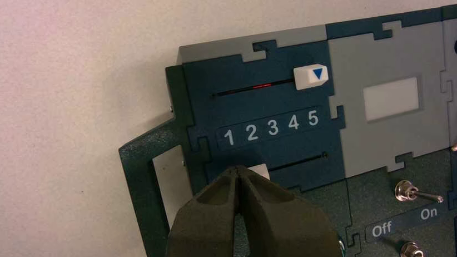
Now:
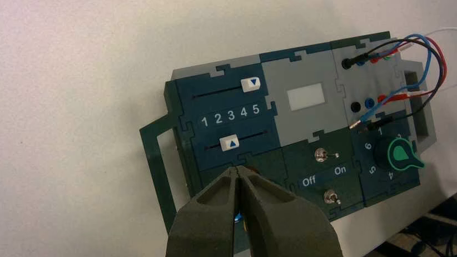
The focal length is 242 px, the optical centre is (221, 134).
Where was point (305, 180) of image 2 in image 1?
[376, 228]
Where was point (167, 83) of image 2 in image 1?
[168, 69]
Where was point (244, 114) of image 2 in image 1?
[295, 126]
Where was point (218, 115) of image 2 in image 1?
[252, 127]
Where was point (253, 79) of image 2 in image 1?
[317, 68]
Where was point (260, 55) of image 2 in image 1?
[327, 27]
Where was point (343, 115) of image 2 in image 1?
[444, 130]
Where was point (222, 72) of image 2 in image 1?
[263, 54]
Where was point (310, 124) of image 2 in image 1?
[394, 143]
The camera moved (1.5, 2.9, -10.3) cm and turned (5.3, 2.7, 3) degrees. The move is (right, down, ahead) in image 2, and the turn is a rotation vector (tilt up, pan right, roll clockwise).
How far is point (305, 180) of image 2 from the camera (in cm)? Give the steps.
In image 1: (376, 228)
Lens distortion: small
With the camera's turn undone = (376, 228) rotated by (-5.3, -2.7, -3) degrees = (371, 243)
Parallax in x = 371 - 305 = 66 px
Pixels from centre = 371 - 221 = 150 px
Depth = (focal length · move right - pixels from centre · move ahead) / parallax = (242 · 1.5 - 150 · (-10.3)) / 66 = (363 - (-1545)) / 66 = 1908 / 66 = 28.9 cm
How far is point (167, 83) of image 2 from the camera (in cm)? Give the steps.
In image 1: (168, 69)
Lens distortion: small
With the camera's turn undone = (168, 69) rotated by (-5.3, -2.7, -3) degrees = (154, 95)
Parallax in x = 154 - 167 = -13 px
Pixels from centre = 154 - 221 = -67 px
Depth = (focal length · move right - pixels from centre · move ahead) / parallax = (242 · 1.5 - (-67) · (-10.3)) / (-13) = (363 - 690.1) / (-13) = -327.1 / (-13) = 25.2 cm
